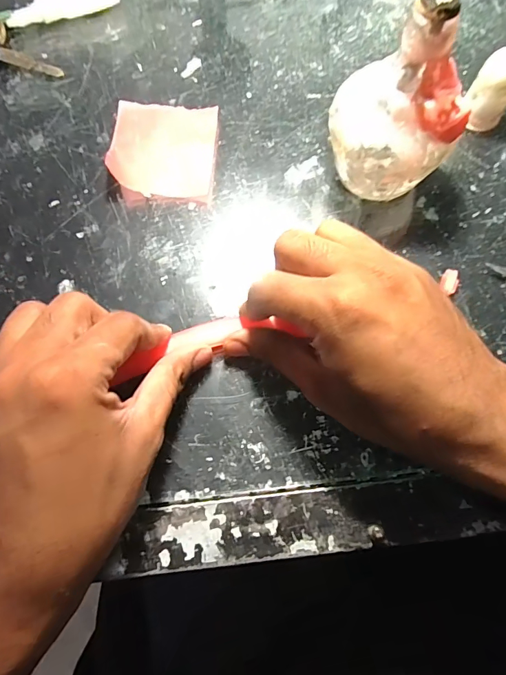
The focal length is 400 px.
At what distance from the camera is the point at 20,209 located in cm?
27.8

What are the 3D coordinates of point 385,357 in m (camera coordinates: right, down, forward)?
(0.053, 0.008, 0.161)

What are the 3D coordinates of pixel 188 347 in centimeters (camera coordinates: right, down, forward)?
(-3.6, 0.6, 22.3)

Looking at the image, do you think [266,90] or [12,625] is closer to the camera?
[12,625]

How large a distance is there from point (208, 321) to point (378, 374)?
0.118 metres

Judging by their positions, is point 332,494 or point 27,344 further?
point 332,494

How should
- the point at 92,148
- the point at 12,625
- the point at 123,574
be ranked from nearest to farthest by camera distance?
the point at 12,625
the point at 123,574
the point at 92,148

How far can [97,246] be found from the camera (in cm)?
26.7

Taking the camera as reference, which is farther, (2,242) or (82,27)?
(82,27)

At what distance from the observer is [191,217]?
27.3 cm

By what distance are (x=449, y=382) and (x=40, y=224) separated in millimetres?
268

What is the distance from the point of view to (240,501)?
21.2 cm

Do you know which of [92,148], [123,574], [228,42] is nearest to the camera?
[123,574]

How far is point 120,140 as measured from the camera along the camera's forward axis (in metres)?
0.290

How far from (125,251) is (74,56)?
0.619 feet

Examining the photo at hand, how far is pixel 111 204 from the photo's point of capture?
0.910 feet

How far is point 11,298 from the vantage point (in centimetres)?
25.3

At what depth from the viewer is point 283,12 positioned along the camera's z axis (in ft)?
1.109

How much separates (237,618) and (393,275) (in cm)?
37.0

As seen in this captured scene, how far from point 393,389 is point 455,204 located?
174 mm

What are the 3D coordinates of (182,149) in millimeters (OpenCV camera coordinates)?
(-50, -133, 288)

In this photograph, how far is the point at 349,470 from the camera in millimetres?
215

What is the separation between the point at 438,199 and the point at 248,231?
0.130m
